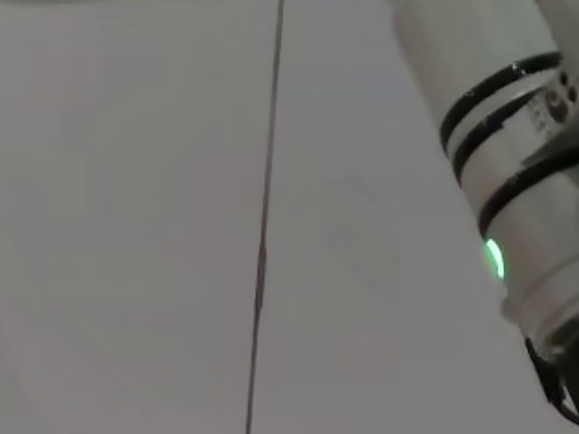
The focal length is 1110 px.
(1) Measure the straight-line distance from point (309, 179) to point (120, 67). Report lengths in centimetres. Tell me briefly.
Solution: The estimated distance from point (120, 67) to point (309, 179) is 13.7cm.
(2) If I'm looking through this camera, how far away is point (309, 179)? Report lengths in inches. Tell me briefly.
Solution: Relative to the camera, point (309, 179) sits at a depth of 28.0in.
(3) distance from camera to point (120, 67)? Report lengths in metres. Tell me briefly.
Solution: Point (120, 67) appears at a camera distance of 0.690m.
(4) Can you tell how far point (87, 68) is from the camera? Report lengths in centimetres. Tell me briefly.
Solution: Seen from the camera, point (87, 68) lies at a depth of 68.7cm.
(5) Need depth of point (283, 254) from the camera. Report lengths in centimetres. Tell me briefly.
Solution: The distance from the camera to point (283, 254) is 70.9cm.
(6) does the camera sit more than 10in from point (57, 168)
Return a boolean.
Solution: true
